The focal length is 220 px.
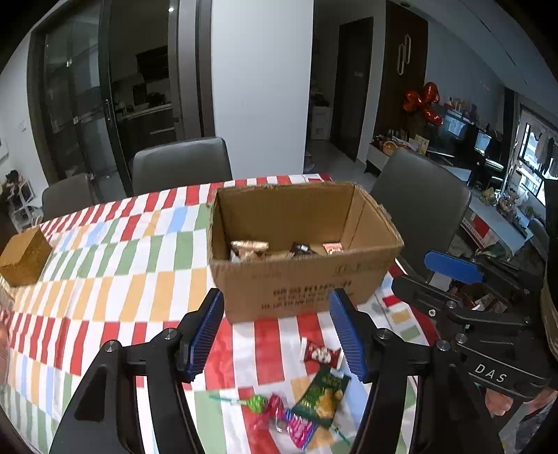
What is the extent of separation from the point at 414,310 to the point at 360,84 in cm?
287.9

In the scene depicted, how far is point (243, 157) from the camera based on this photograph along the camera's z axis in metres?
1.351

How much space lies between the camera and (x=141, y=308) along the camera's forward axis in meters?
0.311

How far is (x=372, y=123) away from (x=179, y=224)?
2.473 metres

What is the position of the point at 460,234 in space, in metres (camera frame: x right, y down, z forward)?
(1.812, -0.029, 1.527)

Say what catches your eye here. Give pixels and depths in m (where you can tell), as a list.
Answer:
- small brown box (24,258)
- pink wrapper (300,428)
- red packet (319,353): 0.259 m
- green chip bag (323,398): 0.202 m
- green lollipop (256,403): 0.204 m
- open cardboard box (303,279): 0.241 m

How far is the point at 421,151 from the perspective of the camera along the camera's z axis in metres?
2.006

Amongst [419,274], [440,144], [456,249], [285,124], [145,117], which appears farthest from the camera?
[145,117]

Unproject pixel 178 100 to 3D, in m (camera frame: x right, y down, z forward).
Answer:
(-0.693, -0.977, 1.179)

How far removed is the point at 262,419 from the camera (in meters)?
0.192

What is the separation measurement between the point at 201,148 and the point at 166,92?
3.049 meters

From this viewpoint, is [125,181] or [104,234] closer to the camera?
[104,234]

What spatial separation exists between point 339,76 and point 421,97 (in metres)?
1.372

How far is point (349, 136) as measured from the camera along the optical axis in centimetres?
270.1

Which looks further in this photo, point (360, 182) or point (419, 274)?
point (360, 182)

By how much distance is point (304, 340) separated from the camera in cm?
28.2

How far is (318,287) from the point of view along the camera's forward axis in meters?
0.260

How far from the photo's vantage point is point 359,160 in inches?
101.66
